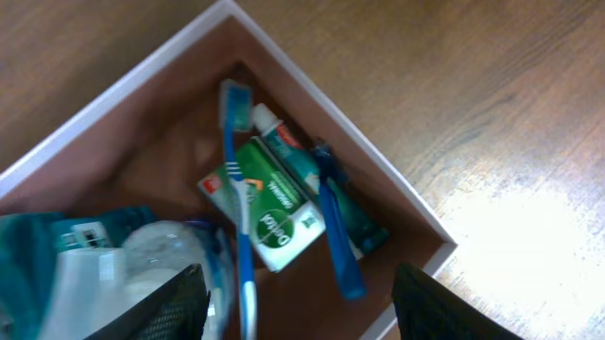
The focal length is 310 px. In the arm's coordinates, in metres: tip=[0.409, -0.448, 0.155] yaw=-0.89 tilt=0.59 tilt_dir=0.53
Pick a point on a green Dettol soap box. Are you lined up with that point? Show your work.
Green Dettol soap box: pixel (286, 220)
Where the gripper would land: (285, 240)
Error right in the picture ≈ 0.001 m
Error up in the picture ≈ 0.015 m
Picture right, in the arm's axes = (cos(yaw), sin(yaw)) = (cos(-0.89), sin(-0.89)) = (0.629, -0.777)
Picture up, in the arm's axes = (-sin(yaw), cos(yaw)) = (0.777, 0.629)
Move = error right × picture right + error up × picture up = 0.001 × (0.629, -0.777) + 0.015 × (0.777, 0.629) = (0.012, 0.009) m
New position = tip + move = (0.409, -0.448) + (0.012, 0.009) = (0.421, -0.439) m
Length of the move = √(0.012² + 0.009²) = 0.015 m
Lined up (within 0.02 m)? 0.015 < 0.02, so yes
